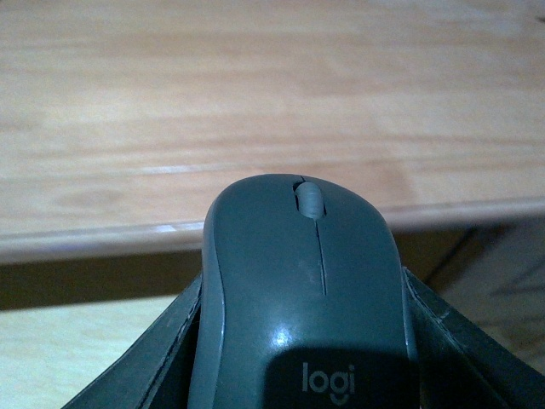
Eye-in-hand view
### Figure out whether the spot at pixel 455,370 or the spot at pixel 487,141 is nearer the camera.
spot at pixel 455,370

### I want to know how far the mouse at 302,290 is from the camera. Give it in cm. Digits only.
7.6

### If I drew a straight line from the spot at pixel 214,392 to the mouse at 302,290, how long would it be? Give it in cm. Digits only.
2.7

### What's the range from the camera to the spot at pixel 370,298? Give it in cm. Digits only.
8.0

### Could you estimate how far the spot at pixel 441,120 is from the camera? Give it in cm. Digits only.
24.7

